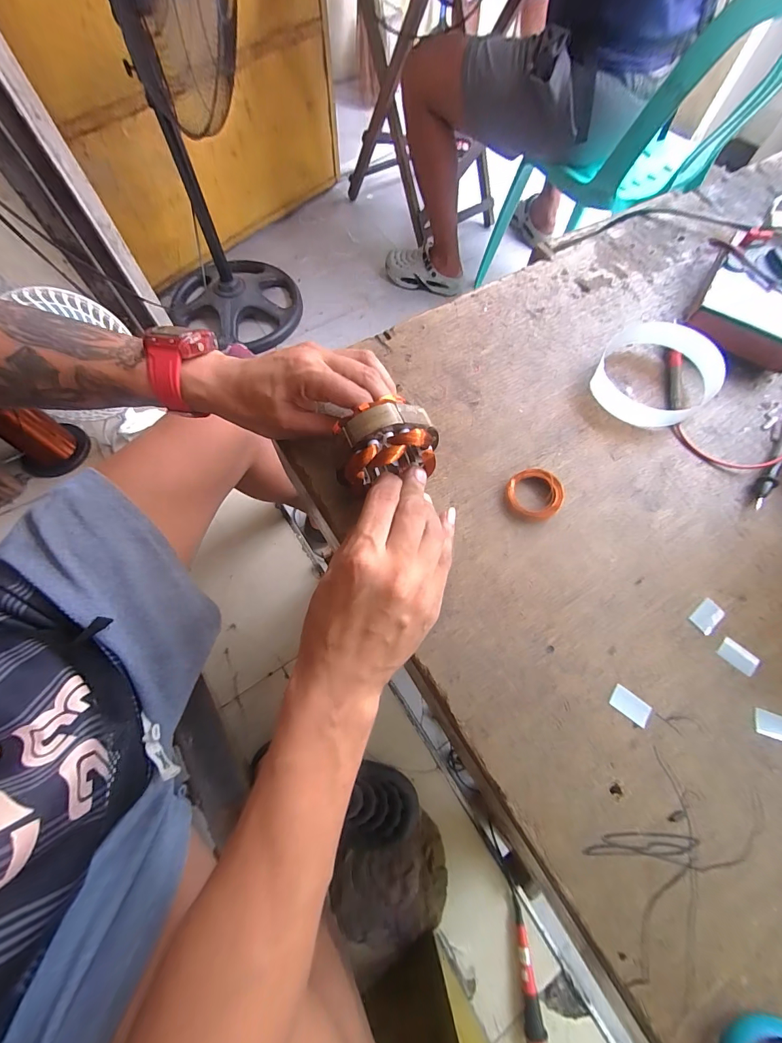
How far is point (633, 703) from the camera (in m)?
0.250
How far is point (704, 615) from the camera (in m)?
0.273
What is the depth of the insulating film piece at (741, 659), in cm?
26.6
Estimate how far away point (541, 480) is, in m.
0.300
